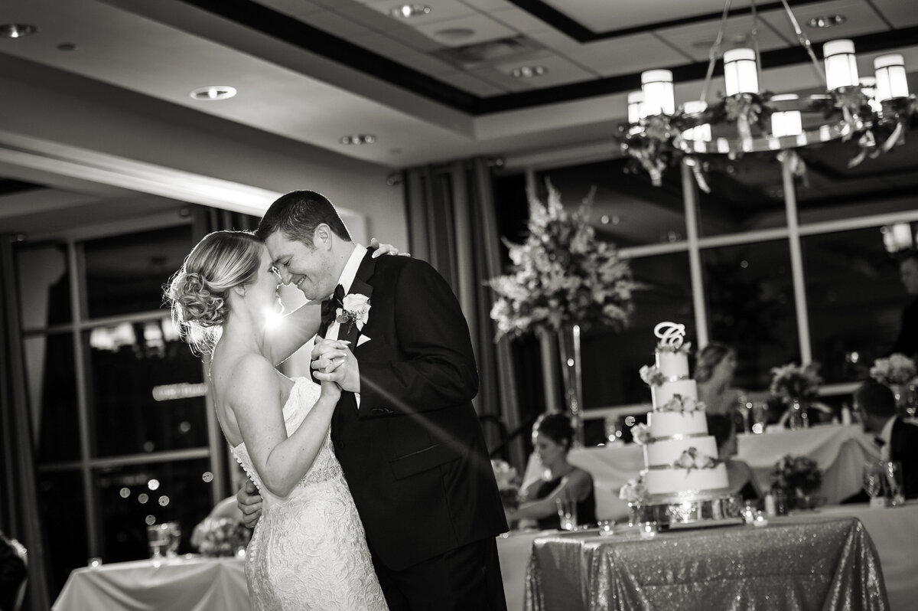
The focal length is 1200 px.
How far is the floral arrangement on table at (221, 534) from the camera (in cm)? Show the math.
Edge pixels: (191, 536), (251, 535)
Real size ≈ 32.5 cm
Size in the image = √((251 - 191)² + (536 - 535)²) = 60 px
Distance = focal length · real size / size in the image = 1200 · 32.5 / 60 = 650.0 cm
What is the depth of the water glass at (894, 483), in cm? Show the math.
Edge pixels: (891, 461), (898, 505)
Real size ≈ 19.9 cm
Size in the image = √((898 - 891)² + (505 - 461)²) = 45 px
Distance = focal length · real size / size in the image = 1200 · 19.9 / 45 = 530.7 cm
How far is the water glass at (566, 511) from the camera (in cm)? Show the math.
Edge pixels: (565, 496), (569, 531)
Real size ≈ 15.7 cm
Size in the image = √((569 - 565)² + (531 - 496)²) = 35 px
Distance = focal length · real size / size in the image = 1200 · 15.7 / 35 = 538.3 cm
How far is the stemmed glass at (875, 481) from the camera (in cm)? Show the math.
Edge pixels: (874, 461), (874, 504)
Real size ≈ 19.3 cm
Size in the image = 504 - 461 = 43 px
Distance = focal length · real size / size in the image = 1200 · 19.3 / 43 = 538.6 cm
